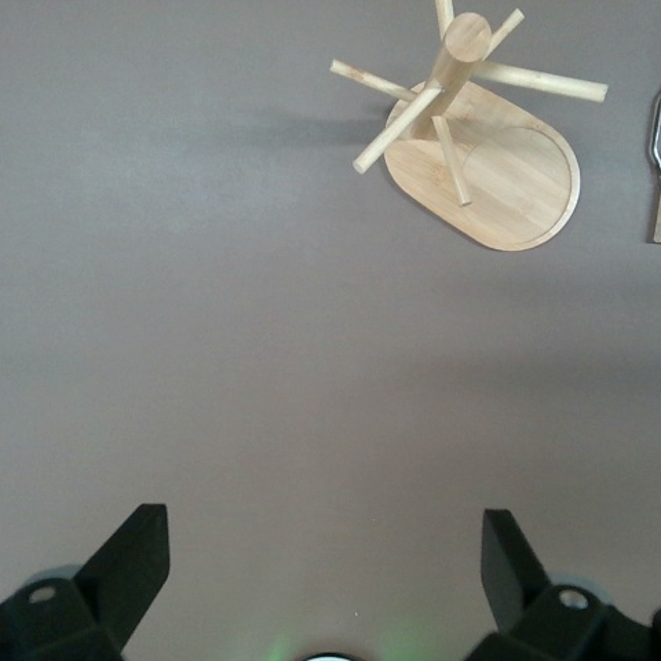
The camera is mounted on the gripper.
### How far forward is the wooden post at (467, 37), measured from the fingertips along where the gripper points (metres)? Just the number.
0.133

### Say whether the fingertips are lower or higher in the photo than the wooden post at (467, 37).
lower

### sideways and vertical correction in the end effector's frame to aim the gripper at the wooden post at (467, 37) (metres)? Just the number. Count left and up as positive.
[-0.067, 0.208]

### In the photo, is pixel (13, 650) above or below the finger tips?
below

